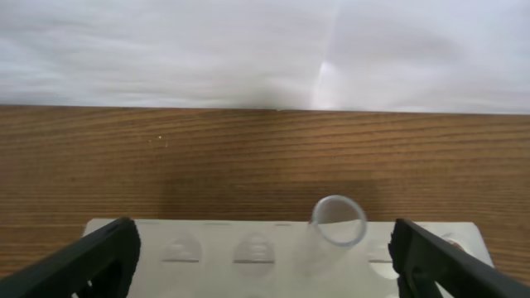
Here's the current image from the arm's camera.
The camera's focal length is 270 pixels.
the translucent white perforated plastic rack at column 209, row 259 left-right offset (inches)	1.0 left
